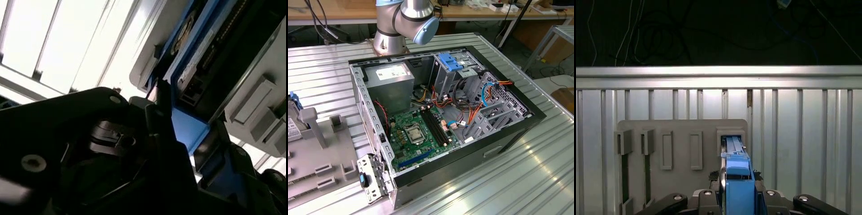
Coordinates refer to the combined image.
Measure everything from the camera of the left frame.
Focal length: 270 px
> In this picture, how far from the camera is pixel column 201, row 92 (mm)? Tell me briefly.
The depth of pixel column 201, row 92 is 120 mm.
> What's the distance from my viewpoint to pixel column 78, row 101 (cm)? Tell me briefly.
The camera is separated from pixel column 78, row 101 by 10.0 cm.
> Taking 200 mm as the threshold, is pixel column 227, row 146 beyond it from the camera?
No
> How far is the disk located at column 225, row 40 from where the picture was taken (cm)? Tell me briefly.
In camera coordinates, the disk located at column 225, row 40 has a depth of 11.0 cm.
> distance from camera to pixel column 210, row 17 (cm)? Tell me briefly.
The z-distance from the camera to pixel column 210, row 17 is 13.1 cm.
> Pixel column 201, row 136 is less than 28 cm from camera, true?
Yes
